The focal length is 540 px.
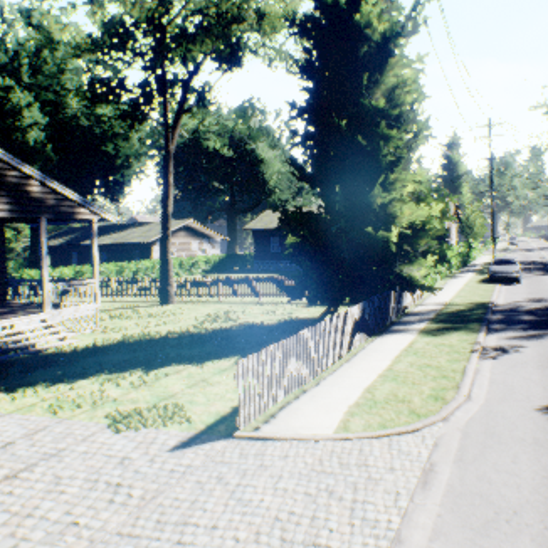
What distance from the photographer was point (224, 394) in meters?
12.3

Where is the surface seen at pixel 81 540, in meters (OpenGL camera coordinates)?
(-2.21, -3.09, -6.67)

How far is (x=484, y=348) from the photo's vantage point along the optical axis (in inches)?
606

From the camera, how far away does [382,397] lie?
1101 cm

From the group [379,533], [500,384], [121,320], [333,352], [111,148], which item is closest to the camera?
[379,533]

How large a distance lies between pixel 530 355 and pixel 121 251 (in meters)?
50.1

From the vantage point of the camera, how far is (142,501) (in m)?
7.51

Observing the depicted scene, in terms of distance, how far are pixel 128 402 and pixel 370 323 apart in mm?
8651

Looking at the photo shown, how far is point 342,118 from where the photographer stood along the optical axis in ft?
66.1

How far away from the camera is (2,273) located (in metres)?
24.3

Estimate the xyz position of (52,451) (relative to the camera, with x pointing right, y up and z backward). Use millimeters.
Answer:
(-3672, -2948, -9565)

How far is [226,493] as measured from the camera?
7481 millimetres

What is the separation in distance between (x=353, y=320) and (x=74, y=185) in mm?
43794

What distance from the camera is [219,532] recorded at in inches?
256

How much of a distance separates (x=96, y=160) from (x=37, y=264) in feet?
43.0

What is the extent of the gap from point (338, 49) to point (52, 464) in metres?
16.3

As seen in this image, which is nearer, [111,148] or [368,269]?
[368,269]

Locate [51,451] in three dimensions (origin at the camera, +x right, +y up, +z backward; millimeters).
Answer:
(-3700, -2948, -9568)

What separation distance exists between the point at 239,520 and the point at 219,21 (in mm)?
26591

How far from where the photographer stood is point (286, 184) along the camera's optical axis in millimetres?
75630

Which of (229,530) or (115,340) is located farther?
(115,340)

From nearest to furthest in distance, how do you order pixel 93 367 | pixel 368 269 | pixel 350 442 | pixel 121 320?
pixel 350 442 < pixel 93 367 < pixel 368 269 < pixel 121 320

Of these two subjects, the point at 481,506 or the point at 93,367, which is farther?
the point at 93,367
